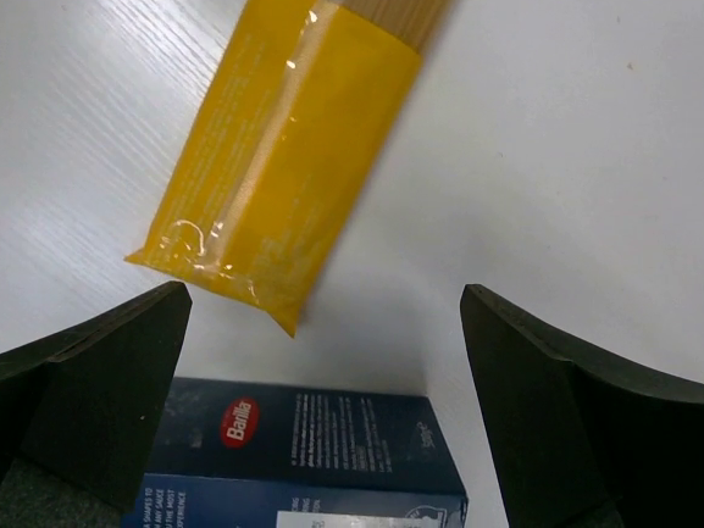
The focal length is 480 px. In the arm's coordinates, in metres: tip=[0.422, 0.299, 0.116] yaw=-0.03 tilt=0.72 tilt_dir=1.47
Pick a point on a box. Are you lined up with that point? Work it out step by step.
Box: pixel (250, 455)
Going straight down, the gripper lands at: (319, 246)
Offset right in the image ≈ -0.030 m
Offset up in the image ≈ -0.081 m
Image right, in the arm's axes = (cos(yaw), sin(yaw)) = (cos(-0.03), sin(-0.03)) = (1.000, -0.030)
Image up, in the arm's axes = (-sin(yaw), cos(yaw)) = (0.030, 1.000)
Move = offset right × image right + offset up × image up = -0.030 × (1.000, -0.030) + (-0.081) × (0.030, 1.000) = (-0.032, -0.080) m
Target = tip + move = (0.422, 0.299) + (-0.032, -0.080) = (0.390, 0.219) m
Length of the move = √((-0.032)² + (-0.080)²) = 0.086 m
Lined up (within 0.02 m)? 0.086 ≥ 0.02, so no
